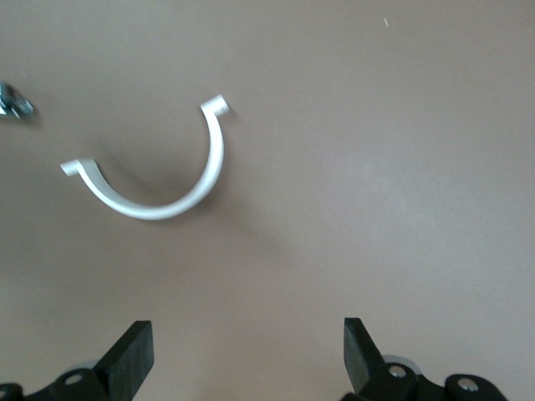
Prompt: What distance along the pointing axis separates the jaws from the clip at column 158, row 213 in mm? No need to be exact. Tell me briefly.
Response: 199 mm in the pointing direction.

Prompt: L/R offset to the clip at column 158, row 213 from the tips in mm? No need to be exact. Tell me briefly.
Response: Around 114 mm to the left.

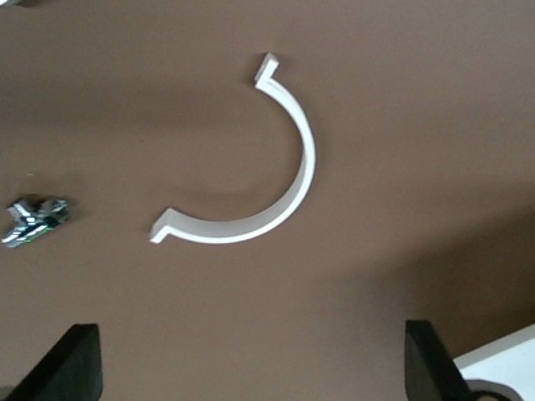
Prompt: What distance along the pointing axis separates the jaws from the white curved strip at column 294, row 191 in mm? No need to be exact. Tell me briefly.
Response: 297 mm in the pointing direction.

Prompt: L/R offset to the white curved strip at column 294, row 191 from the tips in mm? No need to be exact. Tell me briefly.
Response: Around 15 mm to the right.

